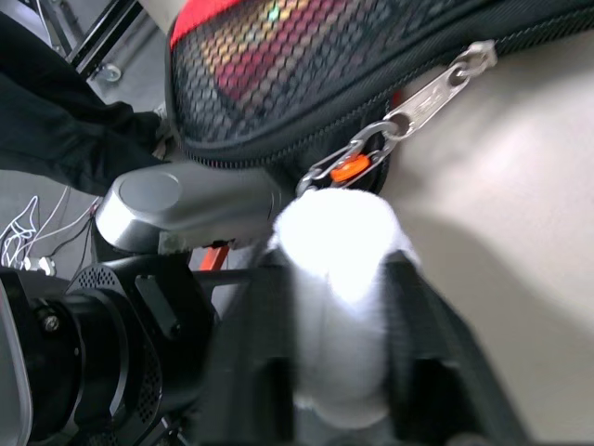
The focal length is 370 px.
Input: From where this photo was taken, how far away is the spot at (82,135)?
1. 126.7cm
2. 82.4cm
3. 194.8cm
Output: 2.
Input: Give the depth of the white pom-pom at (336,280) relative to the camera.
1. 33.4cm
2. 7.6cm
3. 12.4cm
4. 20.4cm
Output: 2.
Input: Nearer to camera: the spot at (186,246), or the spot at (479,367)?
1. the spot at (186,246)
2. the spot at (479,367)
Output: 2.
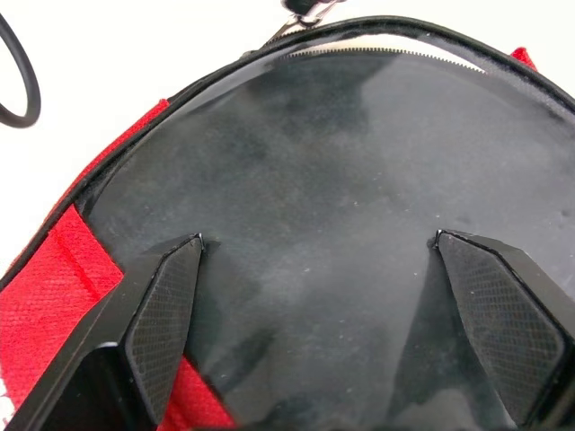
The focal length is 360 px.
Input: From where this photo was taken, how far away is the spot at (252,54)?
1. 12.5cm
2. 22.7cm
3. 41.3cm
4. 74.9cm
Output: 1.
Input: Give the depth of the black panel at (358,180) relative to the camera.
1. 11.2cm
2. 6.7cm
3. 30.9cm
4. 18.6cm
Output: 1.
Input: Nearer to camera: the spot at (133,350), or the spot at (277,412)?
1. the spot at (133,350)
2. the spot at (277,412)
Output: 1.
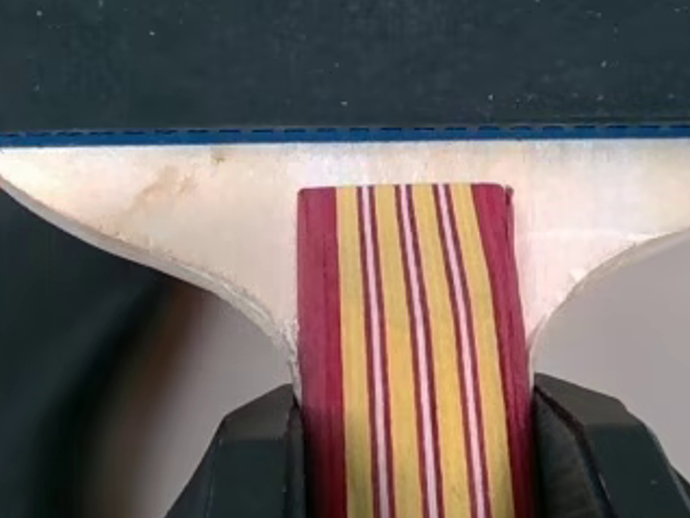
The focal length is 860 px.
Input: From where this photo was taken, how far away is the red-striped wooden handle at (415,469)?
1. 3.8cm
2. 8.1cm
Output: 2.
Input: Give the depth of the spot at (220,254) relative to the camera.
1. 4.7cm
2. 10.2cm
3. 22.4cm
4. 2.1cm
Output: 2.
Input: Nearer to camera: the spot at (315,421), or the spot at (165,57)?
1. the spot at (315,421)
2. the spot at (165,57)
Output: 1.
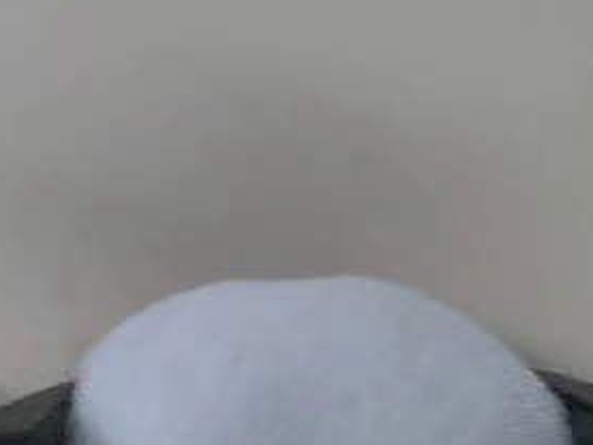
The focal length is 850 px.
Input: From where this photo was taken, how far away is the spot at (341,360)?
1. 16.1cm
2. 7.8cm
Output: 2.
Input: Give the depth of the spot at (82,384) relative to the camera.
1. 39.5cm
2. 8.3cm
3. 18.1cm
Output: 2.
